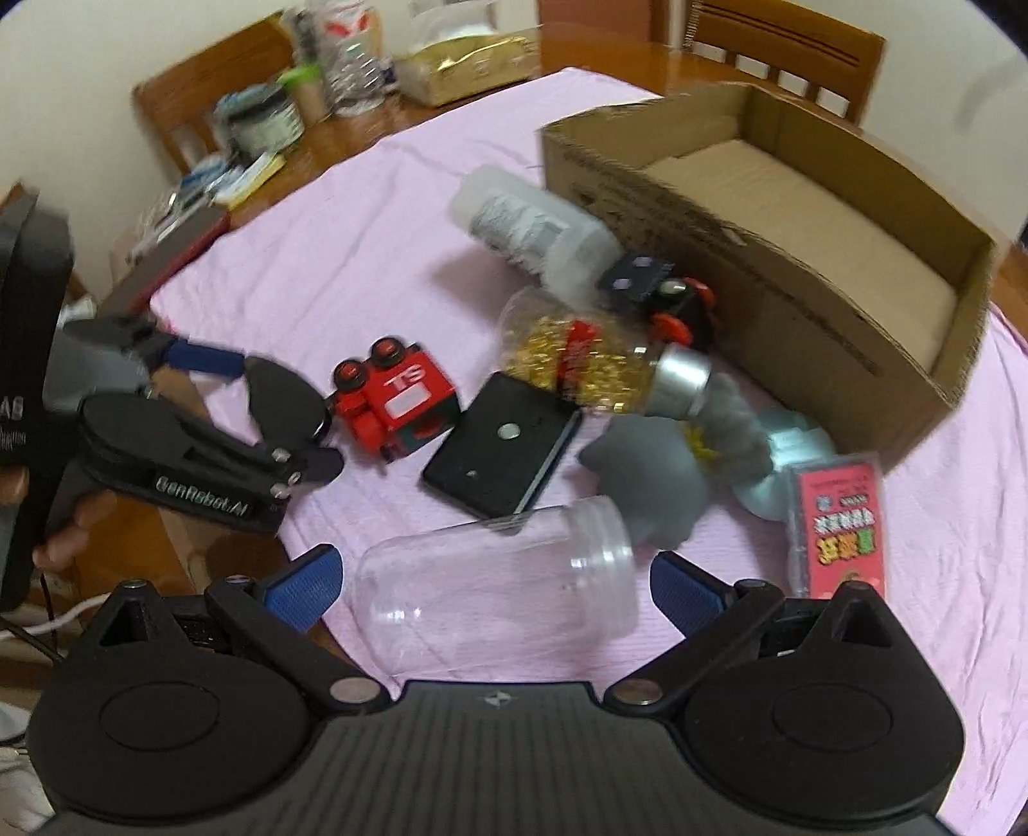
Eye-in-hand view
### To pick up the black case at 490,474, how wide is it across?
approximately 4.9 cm

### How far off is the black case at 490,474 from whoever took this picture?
approximately 20.4 cm

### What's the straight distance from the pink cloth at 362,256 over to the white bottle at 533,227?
approximately 14.3 cm

